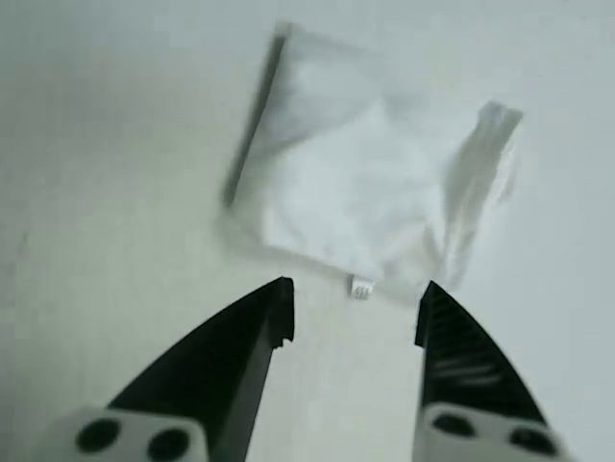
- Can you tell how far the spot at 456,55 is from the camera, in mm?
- Around 287 mm.
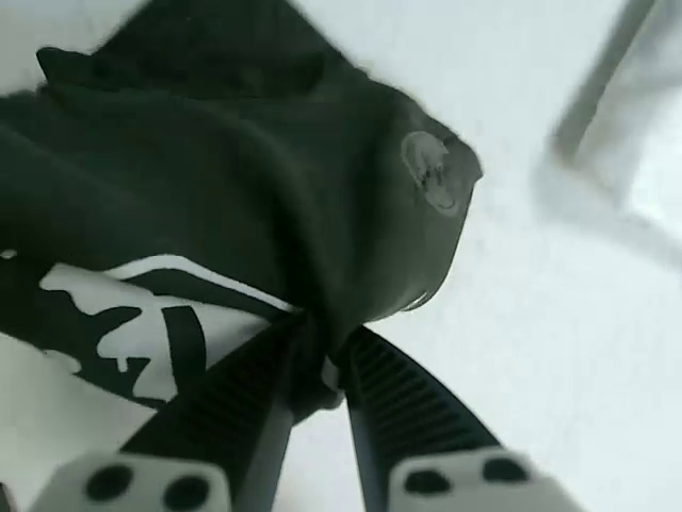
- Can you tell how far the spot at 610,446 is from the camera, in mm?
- Around 256 mm.
